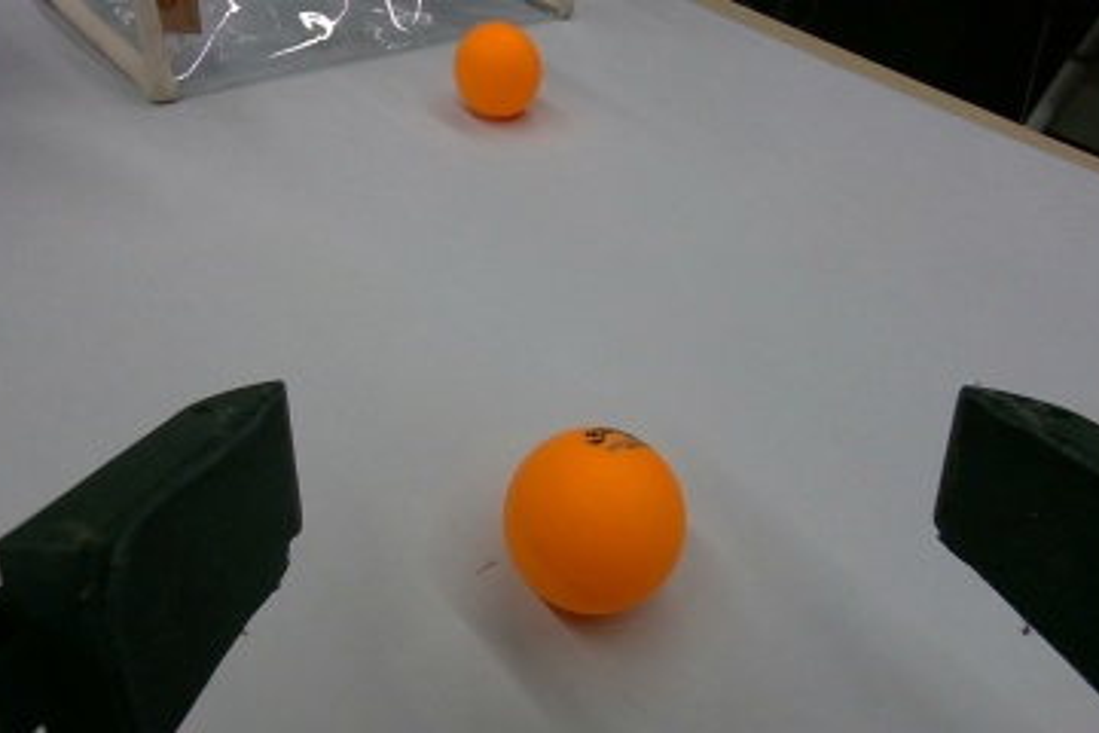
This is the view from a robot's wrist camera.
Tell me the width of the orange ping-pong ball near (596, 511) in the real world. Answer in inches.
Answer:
1.5 in wide.
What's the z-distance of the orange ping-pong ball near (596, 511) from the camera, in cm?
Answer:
Roughly 12.8 cm.
